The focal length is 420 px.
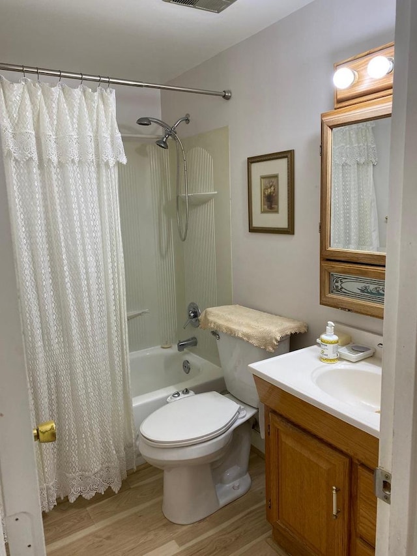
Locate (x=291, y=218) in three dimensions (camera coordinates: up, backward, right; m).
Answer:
(0.30, -2.14, 0.42)

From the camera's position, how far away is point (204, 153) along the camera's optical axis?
8.91 ft

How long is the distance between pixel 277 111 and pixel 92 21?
100cm

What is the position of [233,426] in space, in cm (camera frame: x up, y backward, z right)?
(-73, -207, 12)

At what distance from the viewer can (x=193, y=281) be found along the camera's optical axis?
3062 millimetres

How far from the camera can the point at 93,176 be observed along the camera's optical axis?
206cm

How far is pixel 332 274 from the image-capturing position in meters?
1.89

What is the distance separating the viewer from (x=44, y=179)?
1.97m

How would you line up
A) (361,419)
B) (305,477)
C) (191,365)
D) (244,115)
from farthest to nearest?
(191,365)
(244,115)
(305,477)
(361,419)

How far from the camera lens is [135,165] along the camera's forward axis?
303 cm

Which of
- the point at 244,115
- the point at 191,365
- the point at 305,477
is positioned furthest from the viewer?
the point at 191,365

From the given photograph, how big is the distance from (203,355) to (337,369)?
138 cm

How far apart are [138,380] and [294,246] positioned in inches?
63.2

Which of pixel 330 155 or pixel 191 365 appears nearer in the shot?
pixel 330 155

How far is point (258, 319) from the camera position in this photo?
86.8 inches

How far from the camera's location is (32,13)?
1963 mm

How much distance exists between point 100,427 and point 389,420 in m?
1.77

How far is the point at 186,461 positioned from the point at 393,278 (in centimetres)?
149

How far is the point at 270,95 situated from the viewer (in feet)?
7.14

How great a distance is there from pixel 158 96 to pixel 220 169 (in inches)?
36.0

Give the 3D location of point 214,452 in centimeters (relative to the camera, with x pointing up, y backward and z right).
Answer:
(-81, -196, 3)

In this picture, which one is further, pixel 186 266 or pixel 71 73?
pixel 186 266

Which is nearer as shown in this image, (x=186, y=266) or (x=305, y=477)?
(x=305, y=477)
